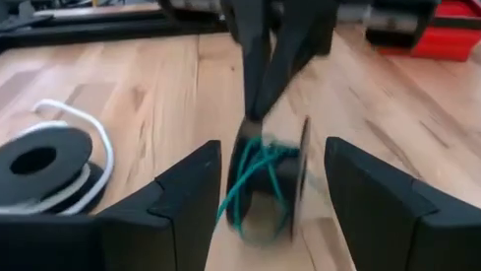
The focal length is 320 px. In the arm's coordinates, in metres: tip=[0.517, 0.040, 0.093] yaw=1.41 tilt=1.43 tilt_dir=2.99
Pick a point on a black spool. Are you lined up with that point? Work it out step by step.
Black spool: pixel (269, 185)
Spot straight below the gripper: below the picture
Error right in the picture ≈ -0.003 m
Error up in the picture ≈ 0.035 m
Picture right, in the arm's axes = (cos(yaw), sin(yaw)) = (cos(1.41), sin(1.41)) = (0.160, 0.987)
Picture up, in the arm's axes = (-sin(yaw), cos(yaw)) = (-0.987, 0.160)
Move = error right · picture right + error up · picture up = -0.003 · (0.160, 0.987) + 0.035 · (-0.987, 0.160) = (-0.035, 0.003) m
Goal = tip + move = (0.517, 0.040) + (-0.035, 0.003) = (0.482, 0.043) m
Length of the move = √((-0.035)² + 0.003²) = 0.035 m
Lined up (within 0.02 m)? 0.035 ≥ 0.02, so no
